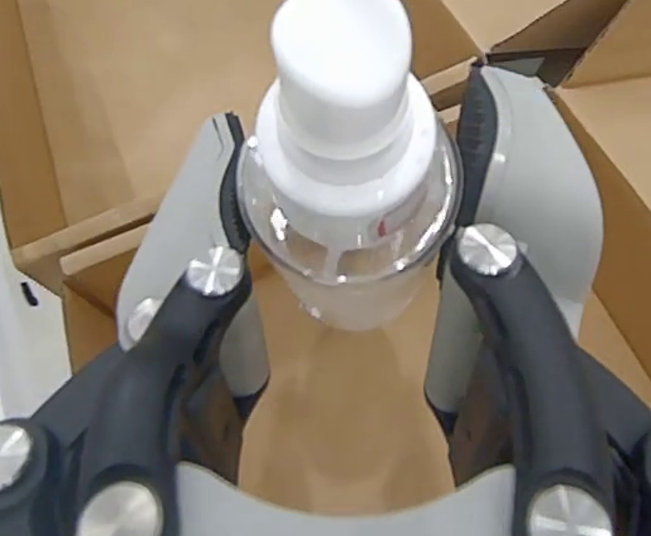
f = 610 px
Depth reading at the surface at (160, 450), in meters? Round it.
0.07 m
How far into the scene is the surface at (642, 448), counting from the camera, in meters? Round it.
0.08 m
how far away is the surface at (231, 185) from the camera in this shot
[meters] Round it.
0.11 m
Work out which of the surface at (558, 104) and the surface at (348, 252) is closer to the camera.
the surface at (348, 252)
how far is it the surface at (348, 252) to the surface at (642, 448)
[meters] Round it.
0.05 m
